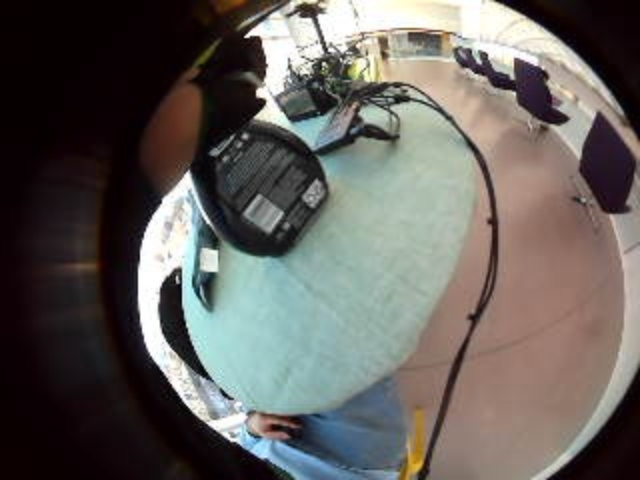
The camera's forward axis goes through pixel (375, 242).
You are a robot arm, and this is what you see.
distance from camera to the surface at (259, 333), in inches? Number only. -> 5.6
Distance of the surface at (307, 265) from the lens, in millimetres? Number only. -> 154
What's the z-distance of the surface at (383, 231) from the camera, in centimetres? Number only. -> 14.5
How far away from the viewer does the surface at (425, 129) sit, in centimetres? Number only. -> 19.2
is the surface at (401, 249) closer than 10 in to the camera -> Yes
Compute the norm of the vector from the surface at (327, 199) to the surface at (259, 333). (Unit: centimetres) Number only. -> 18.3
